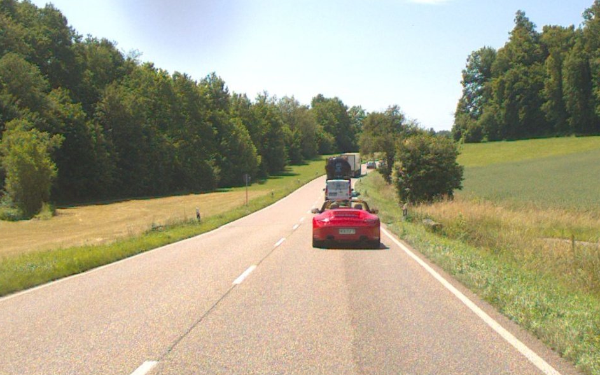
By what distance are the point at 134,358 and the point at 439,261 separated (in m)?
13.1

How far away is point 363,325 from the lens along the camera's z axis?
12.1 m

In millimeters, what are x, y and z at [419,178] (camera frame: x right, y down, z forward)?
(8876, -623, 75801)

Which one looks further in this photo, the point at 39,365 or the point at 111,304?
the point at 111,304

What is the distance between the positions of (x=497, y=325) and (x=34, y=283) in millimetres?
9724

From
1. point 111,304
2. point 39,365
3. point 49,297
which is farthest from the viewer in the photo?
point 49,297

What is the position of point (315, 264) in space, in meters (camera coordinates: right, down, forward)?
(0.35, 1.59, 22.23)

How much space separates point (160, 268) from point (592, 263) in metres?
9.59

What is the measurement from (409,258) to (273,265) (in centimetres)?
376

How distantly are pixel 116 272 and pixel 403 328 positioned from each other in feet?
37.2

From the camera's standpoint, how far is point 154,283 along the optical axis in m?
18.8

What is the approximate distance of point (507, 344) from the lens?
34.7 ft

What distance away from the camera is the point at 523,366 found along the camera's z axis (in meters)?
9.28

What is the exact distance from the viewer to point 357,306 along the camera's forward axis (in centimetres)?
1412

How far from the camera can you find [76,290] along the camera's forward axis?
60.7ft

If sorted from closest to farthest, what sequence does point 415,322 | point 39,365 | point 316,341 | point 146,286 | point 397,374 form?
point 397,374 < point 39,365 < point 316,341 < point 415,322 < point 146,286

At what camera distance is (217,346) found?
1071cm

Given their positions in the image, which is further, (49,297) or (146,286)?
(146,286)

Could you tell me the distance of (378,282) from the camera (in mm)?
17872

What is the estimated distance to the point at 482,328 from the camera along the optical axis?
11.8 meters

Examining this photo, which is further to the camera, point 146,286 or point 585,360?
point 146,286

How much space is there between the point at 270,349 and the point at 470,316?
3.71 meters

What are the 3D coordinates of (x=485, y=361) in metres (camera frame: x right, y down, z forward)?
(1.72, 1.54, 9.45)
